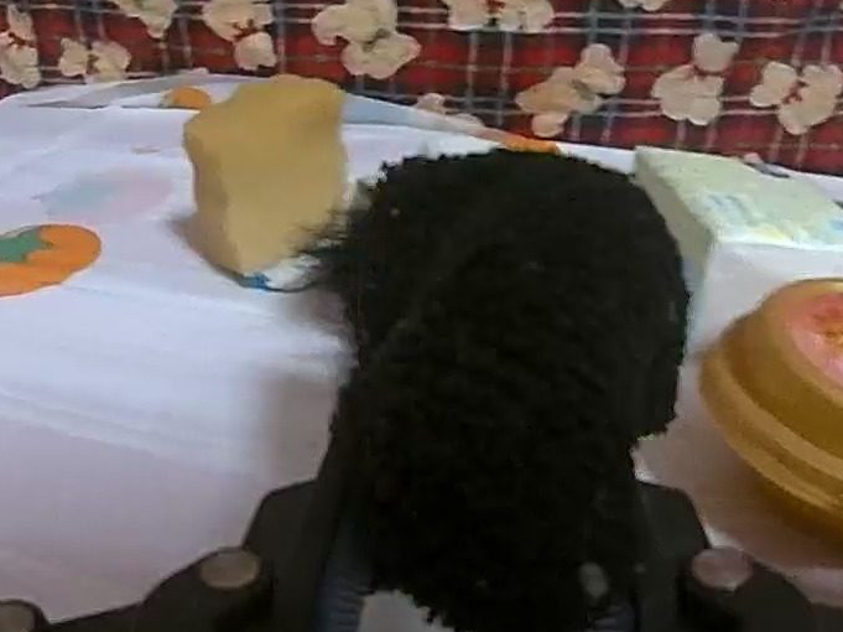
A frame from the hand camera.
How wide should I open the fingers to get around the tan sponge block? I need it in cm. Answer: 6.4
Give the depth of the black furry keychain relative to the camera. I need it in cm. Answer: 9.7
